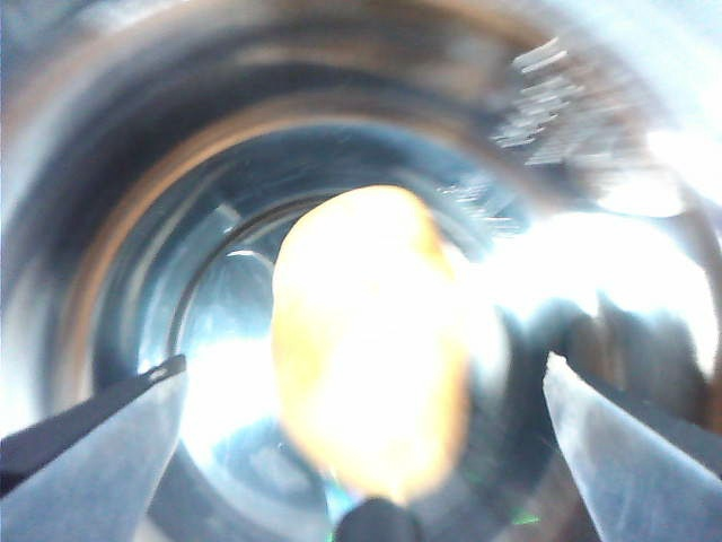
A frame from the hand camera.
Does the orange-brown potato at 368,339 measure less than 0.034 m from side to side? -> No.
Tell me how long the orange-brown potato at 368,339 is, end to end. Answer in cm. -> I'd guess 8.7 cm.
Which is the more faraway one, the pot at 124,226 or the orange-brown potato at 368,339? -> The more distant is the pot.
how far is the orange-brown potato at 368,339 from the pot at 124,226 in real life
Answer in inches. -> My estimate is 4.0 in.
